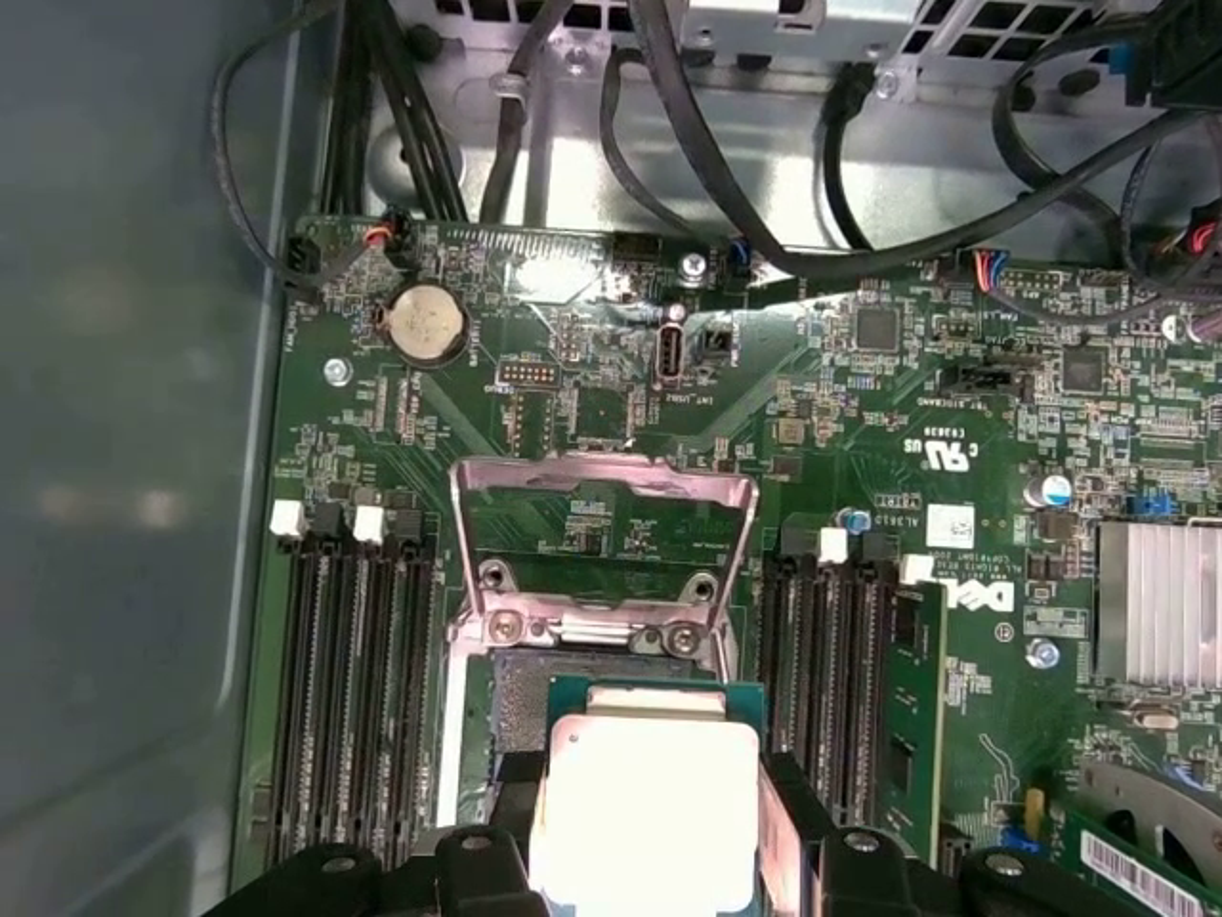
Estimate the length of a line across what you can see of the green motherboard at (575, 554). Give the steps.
True size ≈ 22.3 cm
Endpoints: (266, 554), (1096, 554)
Size in the image = 1096 - 266 = 830 px
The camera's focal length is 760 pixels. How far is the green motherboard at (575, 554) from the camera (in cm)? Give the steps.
Distance from the camera = focal length * true size / size in the image = 760 * 22.3 / 830 = 20.4 cm
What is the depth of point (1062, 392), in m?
0.208
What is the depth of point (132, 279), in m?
0.146
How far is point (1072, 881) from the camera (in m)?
0.096
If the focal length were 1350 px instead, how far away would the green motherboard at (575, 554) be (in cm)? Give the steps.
Distance from the camera = focal length * true size / size in the image = 1350 * 22.3 / 830 = 36.3 cm
